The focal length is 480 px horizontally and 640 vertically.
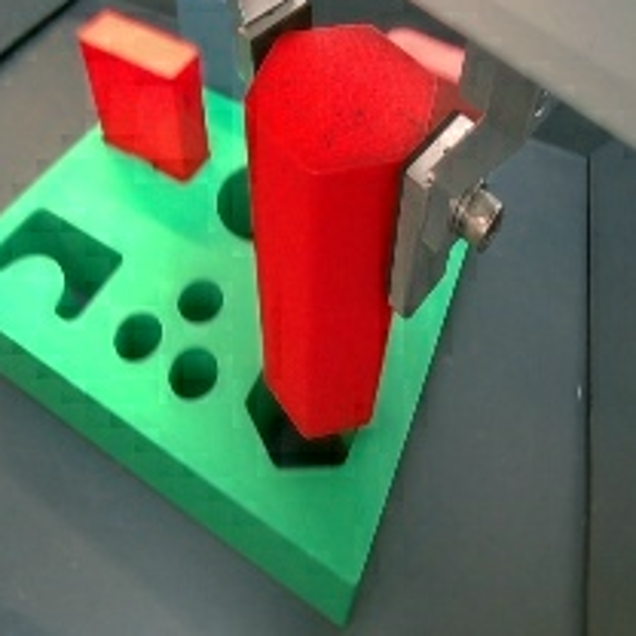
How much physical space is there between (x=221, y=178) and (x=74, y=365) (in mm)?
114

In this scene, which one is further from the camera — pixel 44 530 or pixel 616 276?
pixel 616 276

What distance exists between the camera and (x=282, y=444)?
251 mm

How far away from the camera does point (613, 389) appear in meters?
0.264

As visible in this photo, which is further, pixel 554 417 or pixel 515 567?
pixel 554 417

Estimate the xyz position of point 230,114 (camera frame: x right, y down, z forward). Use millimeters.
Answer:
(-57, -100, 310)

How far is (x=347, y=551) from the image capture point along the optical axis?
18.2 cm

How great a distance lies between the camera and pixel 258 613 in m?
0.216

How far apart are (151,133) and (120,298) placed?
78 millimetres

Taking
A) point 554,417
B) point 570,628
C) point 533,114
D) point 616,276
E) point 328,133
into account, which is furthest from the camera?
point 616,276

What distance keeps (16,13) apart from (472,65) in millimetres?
473

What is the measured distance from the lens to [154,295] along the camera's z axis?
236 mm

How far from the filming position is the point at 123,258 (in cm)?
24.6

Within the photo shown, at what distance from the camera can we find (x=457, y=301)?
0.311m

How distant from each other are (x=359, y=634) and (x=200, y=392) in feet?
0.371

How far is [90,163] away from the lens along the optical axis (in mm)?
280

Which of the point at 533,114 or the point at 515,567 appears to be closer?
the point at 533,114

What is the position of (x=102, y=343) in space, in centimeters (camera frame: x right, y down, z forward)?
(-9.9, 0.9, 22.0)

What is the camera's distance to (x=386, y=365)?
0.733 ft

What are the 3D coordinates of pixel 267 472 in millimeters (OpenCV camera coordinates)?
(-21, 47, 195)

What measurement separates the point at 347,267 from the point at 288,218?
0.070ft

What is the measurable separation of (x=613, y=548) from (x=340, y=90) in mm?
205

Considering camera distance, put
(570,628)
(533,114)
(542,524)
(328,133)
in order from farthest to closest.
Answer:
(542,524)
(570,628)
(328,133)
(533,114)
